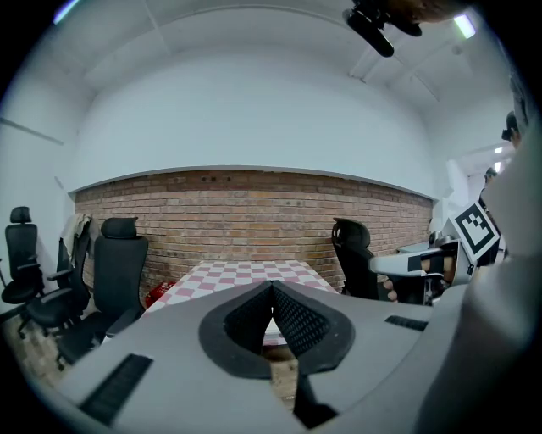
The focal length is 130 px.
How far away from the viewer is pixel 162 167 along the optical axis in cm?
71.5

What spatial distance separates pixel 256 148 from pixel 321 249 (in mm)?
902

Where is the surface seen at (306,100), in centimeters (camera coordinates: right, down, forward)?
(29.3, -95.4, 81.2)

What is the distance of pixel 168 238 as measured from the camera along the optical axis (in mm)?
852

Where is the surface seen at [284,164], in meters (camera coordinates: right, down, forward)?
(0.097, -0.351, 0.811)

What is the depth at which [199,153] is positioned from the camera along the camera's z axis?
0.74 m

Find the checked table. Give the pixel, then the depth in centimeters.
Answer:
(222, 275), 68.2 centimeters

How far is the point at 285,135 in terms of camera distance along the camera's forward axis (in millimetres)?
804

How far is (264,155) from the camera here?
794 millimetres

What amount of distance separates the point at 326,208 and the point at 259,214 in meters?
0.54

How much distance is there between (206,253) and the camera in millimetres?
885

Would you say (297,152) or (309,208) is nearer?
(297,152)

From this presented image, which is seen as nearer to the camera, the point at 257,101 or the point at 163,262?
the point at 257,101

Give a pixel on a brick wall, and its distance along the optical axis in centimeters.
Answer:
[246, 220], 91.6 centimeters

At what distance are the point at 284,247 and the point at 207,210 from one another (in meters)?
0.64

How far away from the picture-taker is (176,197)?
33.69 inches

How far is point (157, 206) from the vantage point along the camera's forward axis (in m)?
0.84

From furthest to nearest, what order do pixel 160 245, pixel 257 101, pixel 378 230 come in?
1. pixel 378 230
2. pixel 160 245
3. pixel 257 101

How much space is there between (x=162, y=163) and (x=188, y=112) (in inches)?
17.40
